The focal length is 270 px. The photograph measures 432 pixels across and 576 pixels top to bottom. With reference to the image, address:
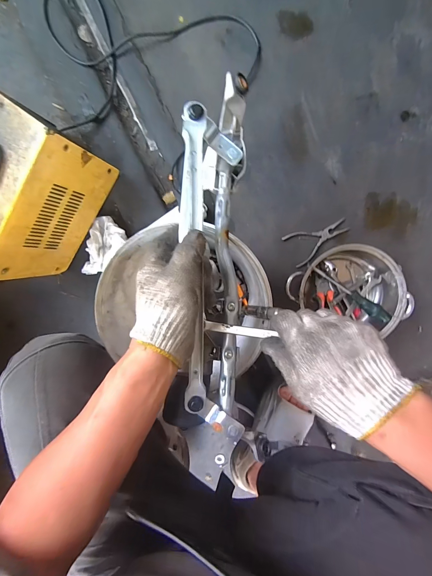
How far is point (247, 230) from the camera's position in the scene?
0.660 m

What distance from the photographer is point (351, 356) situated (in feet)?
0.808

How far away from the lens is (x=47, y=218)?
54.1 cm

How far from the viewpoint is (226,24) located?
61.2 centimetres

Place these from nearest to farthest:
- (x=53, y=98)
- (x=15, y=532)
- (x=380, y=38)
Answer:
(x=15, y=532), (x=380, y=38), (x=53, y=98)

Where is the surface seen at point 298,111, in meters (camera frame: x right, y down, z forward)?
(0.188, -0.401, 0.617)

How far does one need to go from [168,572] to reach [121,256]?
0.387m

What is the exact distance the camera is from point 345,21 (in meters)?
0.602

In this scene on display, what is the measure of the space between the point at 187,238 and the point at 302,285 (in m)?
0.362

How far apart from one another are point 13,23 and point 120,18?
272 millimetres

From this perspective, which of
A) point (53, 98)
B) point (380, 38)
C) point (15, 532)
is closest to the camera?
point (15, 532)

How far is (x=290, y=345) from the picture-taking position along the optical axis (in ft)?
0.884

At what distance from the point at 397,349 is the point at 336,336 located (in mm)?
572

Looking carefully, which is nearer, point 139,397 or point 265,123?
point 139,397

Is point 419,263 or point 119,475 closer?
point 119,475

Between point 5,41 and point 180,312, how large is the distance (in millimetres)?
875

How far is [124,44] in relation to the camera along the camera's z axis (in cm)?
61.6

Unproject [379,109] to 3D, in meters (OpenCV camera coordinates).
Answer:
(0.368, -0.401, 0.611)

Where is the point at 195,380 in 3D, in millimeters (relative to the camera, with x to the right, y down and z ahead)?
(-25, 112, 328)

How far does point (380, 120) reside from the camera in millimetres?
611

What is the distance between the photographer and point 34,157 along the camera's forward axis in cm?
44.9

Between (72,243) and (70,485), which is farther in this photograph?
(72,243)

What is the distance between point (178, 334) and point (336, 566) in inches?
11.23
